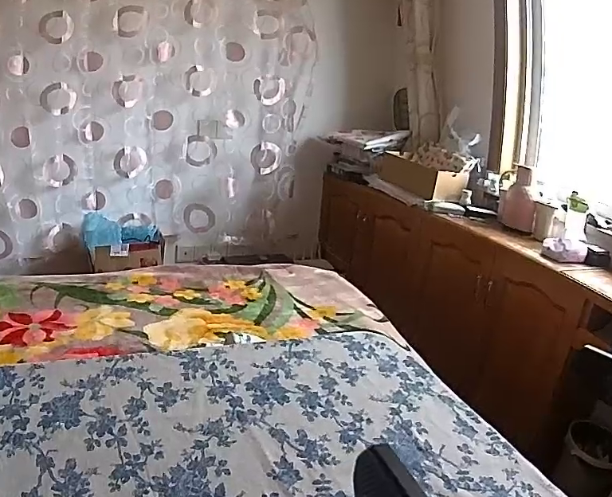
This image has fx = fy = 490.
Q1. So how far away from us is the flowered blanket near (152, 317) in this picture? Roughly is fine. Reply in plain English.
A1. 1.2 metres or so.

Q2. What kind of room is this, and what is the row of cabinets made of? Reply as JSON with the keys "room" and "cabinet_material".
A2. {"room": "bedroom", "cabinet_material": "wood"}

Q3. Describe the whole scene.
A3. A bed with flower-patterned covers fills the lower part of the view, with a sheer curtain decorated with circles hanging behind it. To the right, low brown wooden cabinets run beneath a bright window, their top cluttered with a stack of papers, an open cardboard box, a pinkish jug and other small items. A bin stands in the lower right corner, and a dark object pokes in at the bottom edge.

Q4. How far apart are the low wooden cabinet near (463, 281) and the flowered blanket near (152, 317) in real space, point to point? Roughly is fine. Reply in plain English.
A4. Estimated: 1.1 metres.

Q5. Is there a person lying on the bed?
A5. No, nobody is on it.

